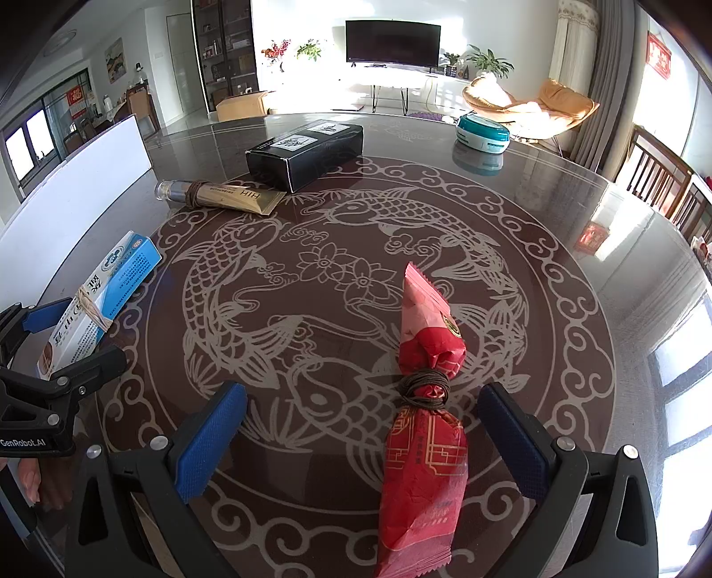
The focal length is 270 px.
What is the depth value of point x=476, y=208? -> 20.3 cm
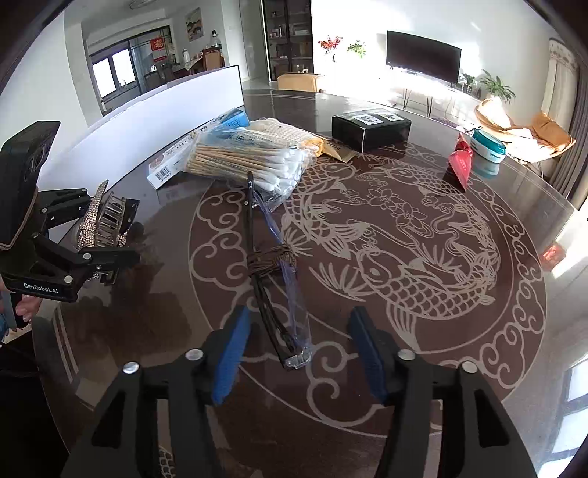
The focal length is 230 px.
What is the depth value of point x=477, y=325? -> 11.2 cm
